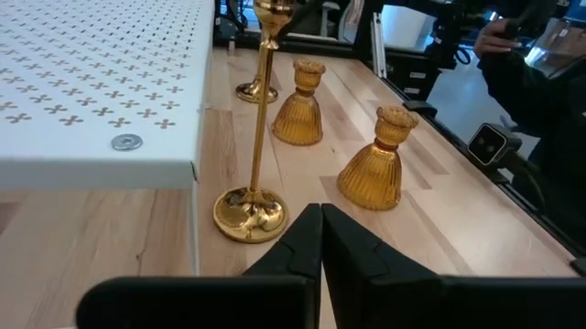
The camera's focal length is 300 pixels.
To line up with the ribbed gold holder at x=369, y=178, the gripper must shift right.
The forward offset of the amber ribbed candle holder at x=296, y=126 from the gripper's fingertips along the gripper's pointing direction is 29.6 centimetres.
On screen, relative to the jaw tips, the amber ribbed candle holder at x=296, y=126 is higher.
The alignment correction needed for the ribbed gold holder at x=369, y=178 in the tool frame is 6.7 centimetres right and 6.1 centimetres down.
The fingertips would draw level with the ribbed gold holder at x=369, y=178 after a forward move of 19.2 centimetres.
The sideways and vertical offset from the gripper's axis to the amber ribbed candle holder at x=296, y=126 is 1.0 centimetres left and 2.8 centimetres down.
